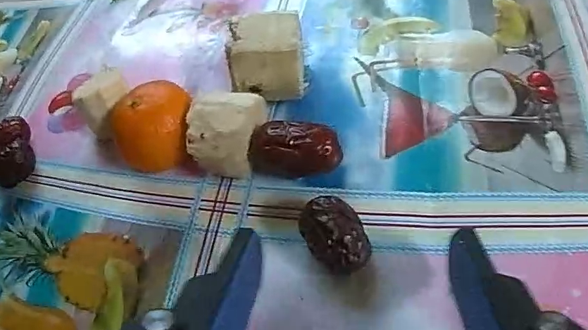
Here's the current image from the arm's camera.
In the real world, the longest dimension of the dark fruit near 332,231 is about 2.5cm.
